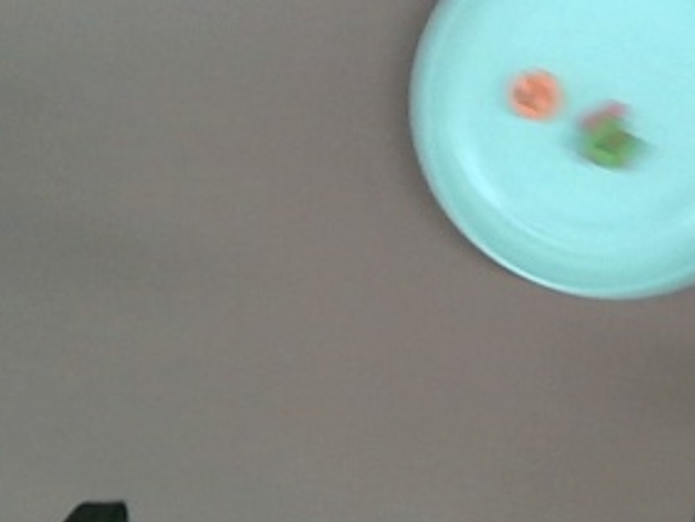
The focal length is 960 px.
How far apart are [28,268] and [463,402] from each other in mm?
269

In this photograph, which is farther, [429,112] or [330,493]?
[330,493]

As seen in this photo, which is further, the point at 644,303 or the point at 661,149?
the point at 644,303

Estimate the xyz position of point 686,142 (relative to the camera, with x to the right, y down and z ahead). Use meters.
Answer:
(0.178, -0.062, 0.483)

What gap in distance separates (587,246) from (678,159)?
0.068 metres

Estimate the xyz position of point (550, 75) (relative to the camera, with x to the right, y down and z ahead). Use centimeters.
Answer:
(10.6, -9.7, 48.9)

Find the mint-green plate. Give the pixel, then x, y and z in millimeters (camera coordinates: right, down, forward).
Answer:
(676, 228), at (175, -17, 494)

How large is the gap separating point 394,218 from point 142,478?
23.4 centimetres

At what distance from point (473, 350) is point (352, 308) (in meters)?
0.074

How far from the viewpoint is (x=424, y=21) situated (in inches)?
19.75

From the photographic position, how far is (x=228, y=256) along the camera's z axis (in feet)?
1.862

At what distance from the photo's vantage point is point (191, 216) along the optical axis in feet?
1.855

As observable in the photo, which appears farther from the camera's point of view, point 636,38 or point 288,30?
point 288,30

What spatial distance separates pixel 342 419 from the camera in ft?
1.911

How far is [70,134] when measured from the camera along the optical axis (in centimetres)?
56.7

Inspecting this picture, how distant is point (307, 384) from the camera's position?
581mm

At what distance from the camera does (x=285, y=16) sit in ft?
1.699

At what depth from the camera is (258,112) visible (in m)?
0.538
